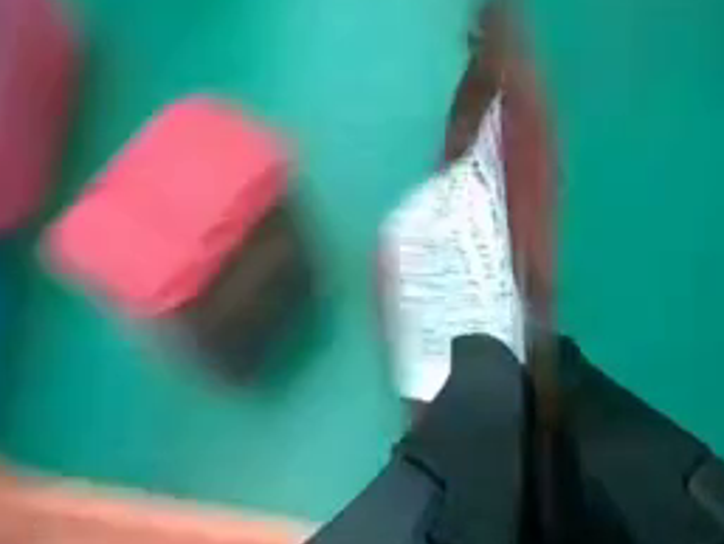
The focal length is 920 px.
How far back from the lens is the spot at (x=46, y=119) in meters? Return JSON.
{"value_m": 0.394}
How far back from the lens is the spot at (x=663, y=1) in meters? Return JSON.
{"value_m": 0.408}
How far back from the lens is the spot at (x=130, y=97) in meters? Return JSON.
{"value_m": 0.418}
How far back from the lens is the spot at (x=54, y=198) in meters? Return JSON.
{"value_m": 0.398}
How far back from the lens is the spot at (x=683, y=356) in meters? Return JSON.
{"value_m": 0.332}
